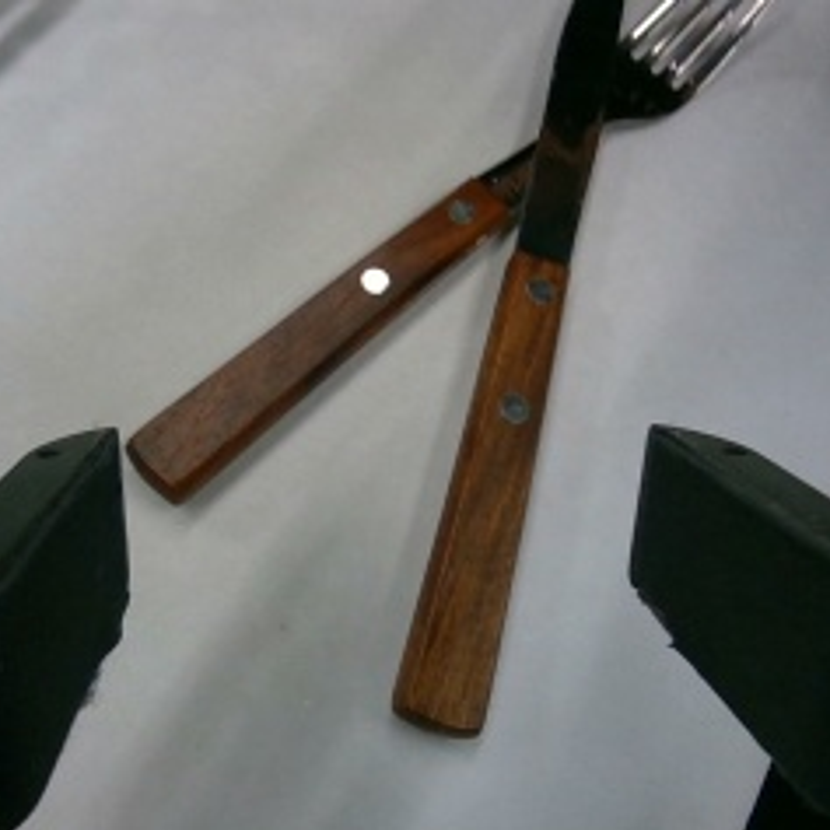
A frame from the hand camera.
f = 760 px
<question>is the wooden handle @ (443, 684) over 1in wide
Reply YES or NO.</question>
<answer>NO</answer>
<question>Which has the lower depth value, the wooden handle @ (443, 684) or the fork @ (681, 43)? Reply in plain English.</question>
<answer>Between the wooden handle @ (443, 684) and the fork @ (681, 43), the one closer to the camera is the wooden handle.</answer>
